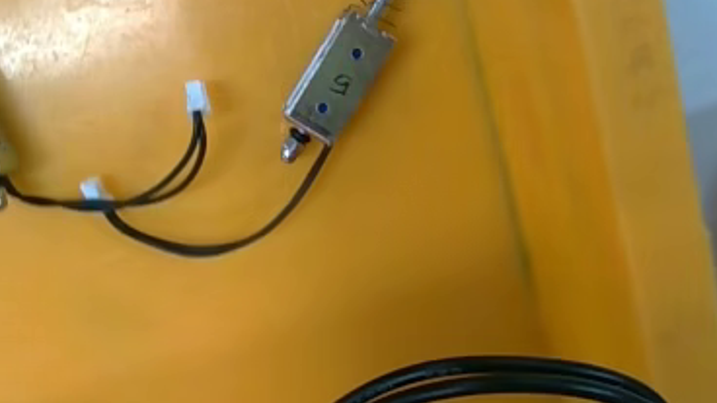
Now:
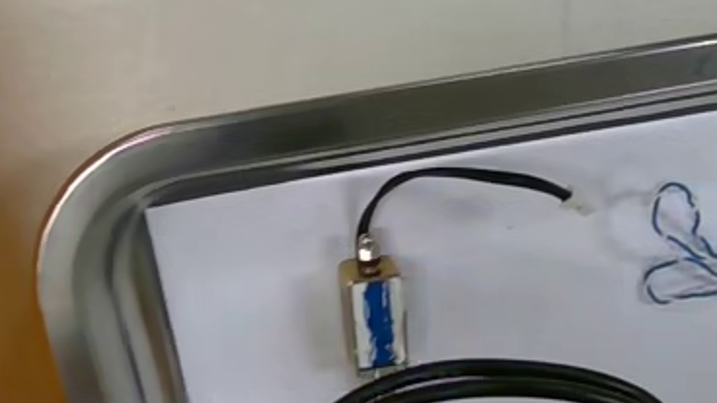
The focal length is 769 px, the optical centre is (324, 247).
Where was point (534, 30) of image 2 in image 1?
out of view
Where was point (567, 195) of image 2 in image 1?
out of view
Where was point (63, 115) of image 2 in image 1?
[691, 83]
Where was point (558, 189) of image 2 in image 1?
out of view
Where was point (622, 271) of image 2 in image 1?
out of view
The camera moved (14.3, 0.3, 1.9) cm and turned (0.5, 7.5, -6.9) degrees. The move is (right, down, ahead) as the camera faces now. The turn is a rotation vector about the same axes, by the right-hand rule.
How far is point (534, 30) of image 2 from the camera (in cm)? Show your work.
Match in image 1: out of view, so can't triangulate
Depth ≈ 20.8 cm
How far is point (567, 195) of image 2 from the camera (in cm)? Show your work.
Match in image 1: out of view, so can't triangulate
Depth ≈ 22.1 cm
